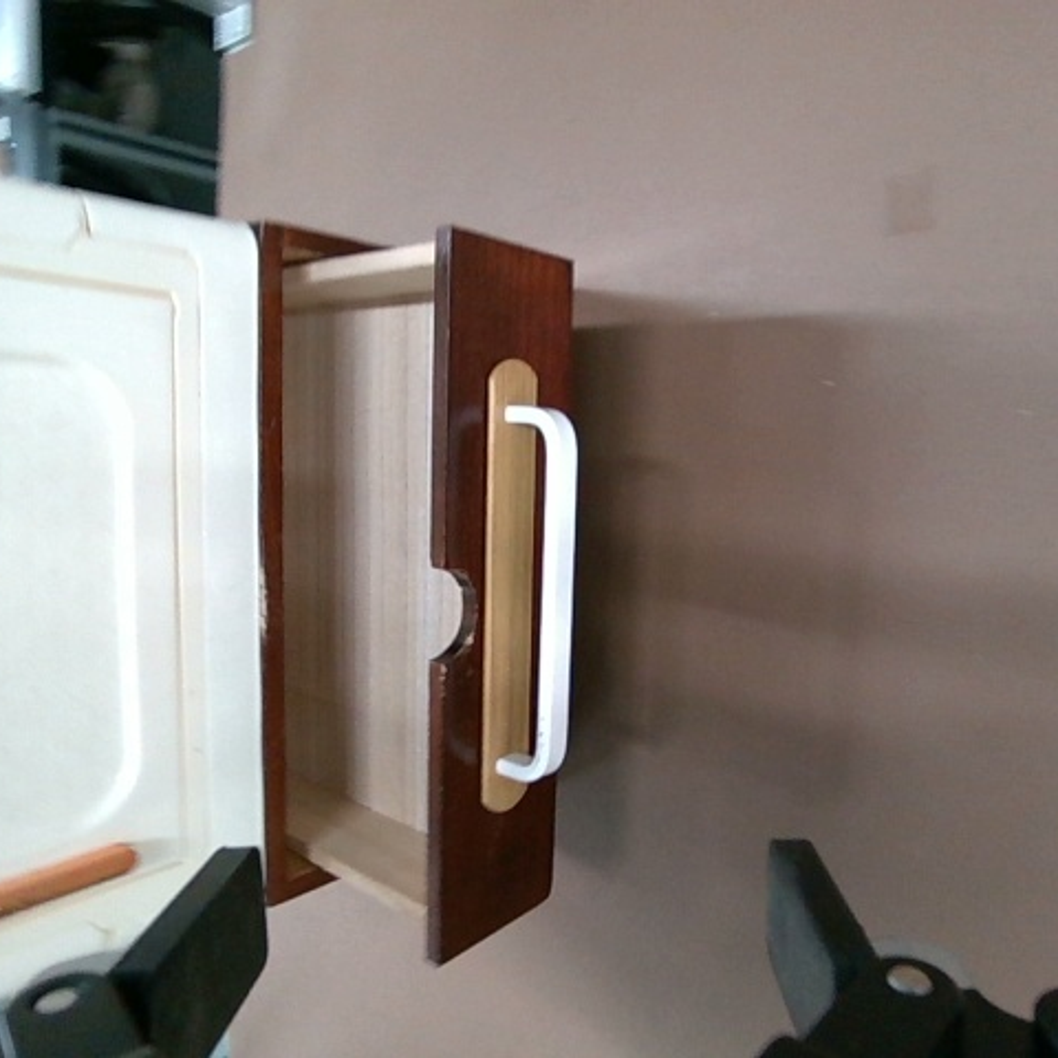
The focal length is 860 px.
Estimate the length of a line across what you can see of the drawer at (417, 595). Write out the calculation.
True span ~ 32.5 cm
Edge pixels: (417, 245), (417, 913)
Span in the image = 913 - 245 = 668 px
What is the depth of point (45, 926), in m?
0.37
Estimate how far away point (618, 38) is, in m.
0.50
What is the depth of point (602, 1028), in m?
0.59
